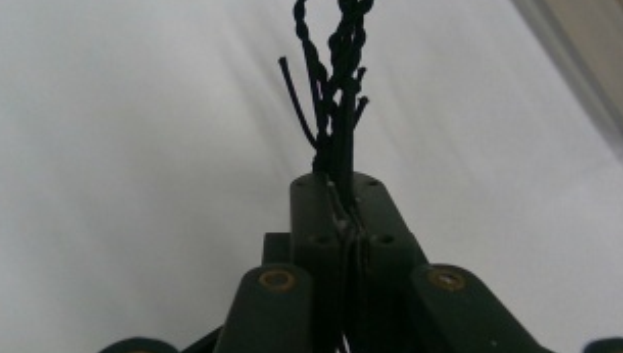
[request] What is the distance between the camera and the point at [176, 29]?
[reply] Roughly 0.150 meters from the viewpoint.
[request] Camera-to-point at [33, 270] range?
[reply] Somewhere near 0.147 meters.
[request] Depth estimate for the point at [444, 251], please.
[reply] 0.149 meters from the camera.
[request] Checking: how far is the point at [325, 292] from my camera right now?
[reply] Looks like 0.078 meters.
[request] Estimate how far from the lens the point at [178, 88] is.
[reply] Estimated at 0.149 meters.
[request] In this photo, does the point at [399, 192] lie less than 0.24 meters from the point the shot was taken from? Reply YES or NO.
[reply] YES.
